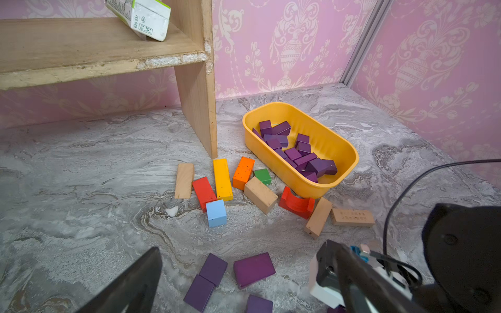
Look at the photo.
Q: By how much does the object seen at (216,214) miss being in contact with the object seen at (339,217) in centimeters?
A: 19.3
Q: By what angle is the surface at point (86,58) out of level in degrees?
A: 2
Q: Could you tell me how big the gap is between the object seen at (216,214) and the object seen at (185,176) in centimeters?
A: 5.2
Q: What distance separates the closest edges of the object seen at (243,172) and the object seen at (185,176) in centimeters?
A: 7.7
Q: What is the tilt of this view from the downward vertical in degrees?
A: 44
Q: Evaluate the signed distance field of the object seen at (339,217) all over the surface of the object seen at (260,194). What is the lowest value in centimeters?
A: 10.4
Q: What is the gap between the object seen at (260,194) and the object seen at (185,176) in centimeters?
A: 10.2
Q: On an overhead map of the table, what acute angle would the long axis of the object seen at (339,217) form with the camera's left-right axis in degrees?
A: 1
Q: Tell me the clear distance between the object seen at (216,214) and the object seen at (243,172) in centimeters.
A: 4.9
